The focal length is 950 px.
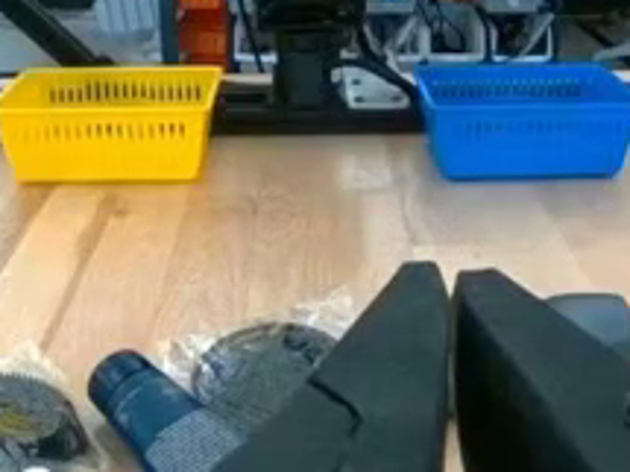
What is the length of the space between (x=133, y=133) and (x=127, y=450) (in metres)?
0.299

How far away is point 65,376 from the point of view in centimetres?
45.4

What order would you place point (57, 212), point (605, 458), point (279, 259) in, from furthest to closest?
point (57, 212) > point (279, 259) > point (605, 458)

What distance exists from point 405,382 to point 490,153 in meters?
0.600

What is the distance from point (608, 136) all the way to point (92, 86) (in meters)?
0.381

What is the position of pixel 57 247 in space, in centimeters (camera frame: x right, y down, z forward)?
(-15.3, 0.6, 58.0)

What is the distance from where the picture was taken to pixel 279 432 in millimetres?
70

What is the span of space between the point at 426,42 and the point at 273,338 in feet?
5.573

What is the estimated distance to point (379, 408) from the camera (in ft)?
0.238

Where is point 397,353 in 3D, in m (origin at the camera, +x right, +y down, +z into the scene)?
(0.007, 0.010, 0.083)

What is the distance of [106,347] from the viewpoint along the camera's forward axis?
47.9 cm

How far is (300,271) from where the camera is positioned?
1.805 ft

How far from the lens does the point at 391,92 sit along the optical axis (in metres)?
0.788

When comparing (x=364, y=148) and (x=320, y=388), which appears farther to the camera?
(x=364, y=148)

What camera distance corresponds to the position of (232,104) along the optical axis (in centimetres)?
78.1

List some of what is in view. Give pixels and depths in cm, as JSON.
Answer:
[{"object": "grey-blue mini bottle", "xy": [156, 417], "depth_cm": 38.1}]

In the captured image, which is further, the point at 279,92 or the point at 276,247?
the point at 279,92

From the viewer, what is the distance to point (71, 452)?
39.7cm
